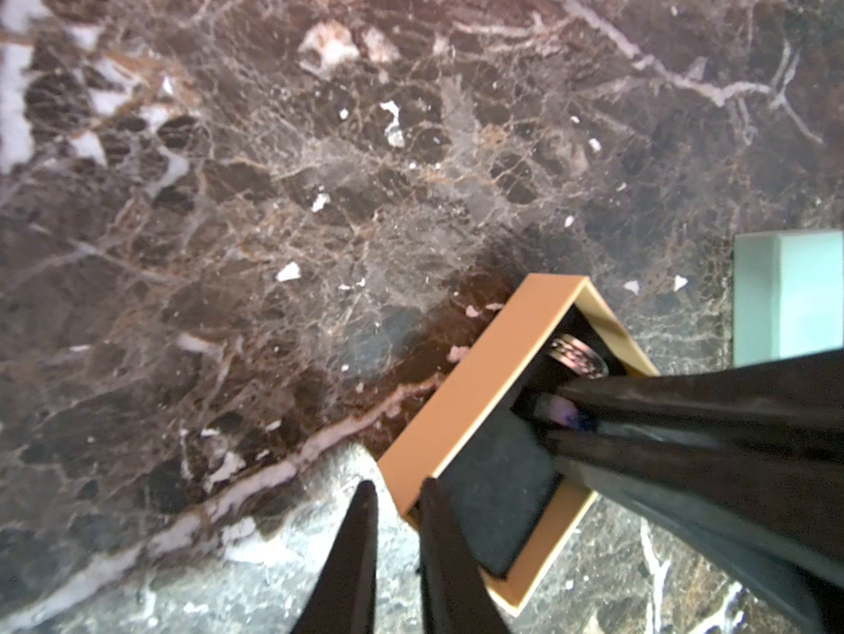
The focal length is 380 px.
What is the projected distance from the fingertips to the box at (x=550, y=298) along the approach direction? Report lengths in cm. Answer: 3.5 centimetres
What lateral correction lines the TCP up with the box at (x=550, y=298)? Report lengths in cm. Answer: Right by 4.5 centimetres
